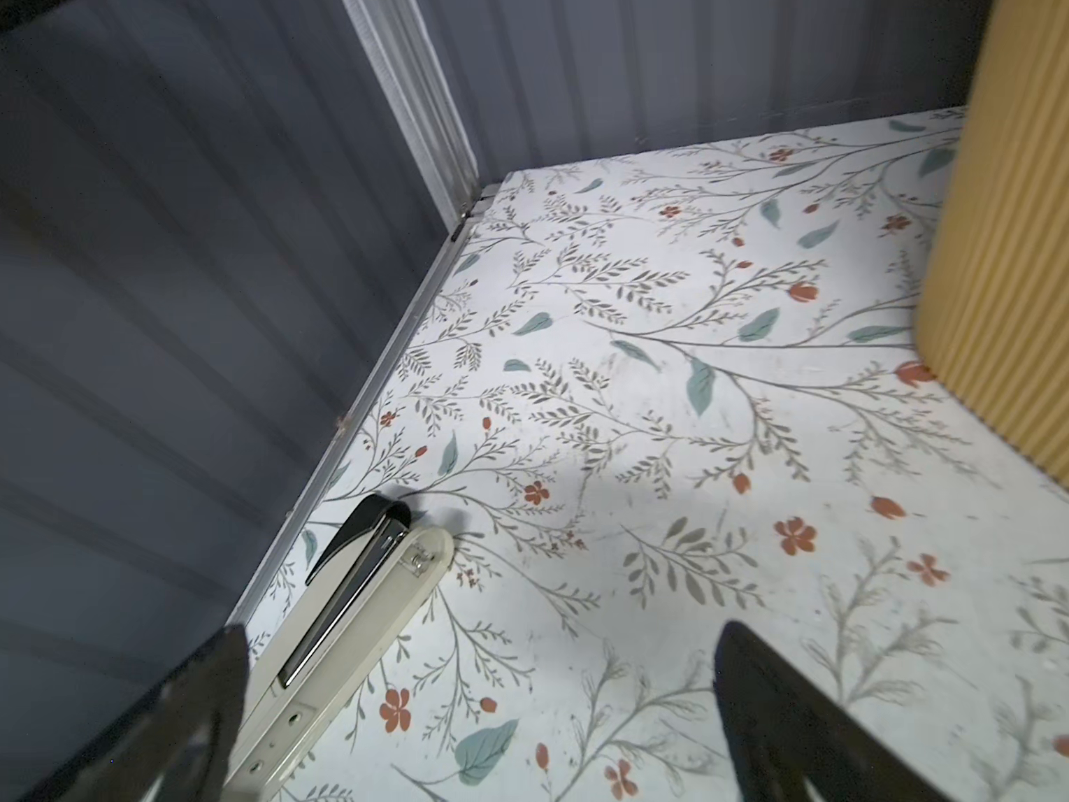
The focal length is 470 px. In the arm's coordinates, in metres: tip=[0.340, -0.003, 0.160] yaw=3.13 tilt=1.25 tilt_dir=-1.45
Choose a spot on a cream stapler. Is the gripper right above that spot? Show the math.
Cream stapler: at (359, 603)
Going straight down, the gripper lands at: (602, 759)
Gap right in the image ~ -0.107 m
Gap up in the image ~ 0.061 m
Image right, in the arm's axes = (cos(yaw), sin(yaw)) = (cos(3.13), sin(3.13)) = (-1.000, 0.012)
Image up, in the arm's axes = (-sin(yaw), cos(yaw)) = (-0.012, -1.000)
Move = gap right * image right + gap up * image up = -0.107 * (-1.000, 0.012) + 0.061 * (-0.012, -1.000) = (0.106, -0.062) m
New position = tip + move = (0.340, -0.003) + (0.106, -0.062) = (0.446, -0.065) m
Distance to move = sqrt(0.106**2 + (-0.062)**2) = 0.123 m
Lined up (within 0.02 m)? 0.123 >= 0.02, so no
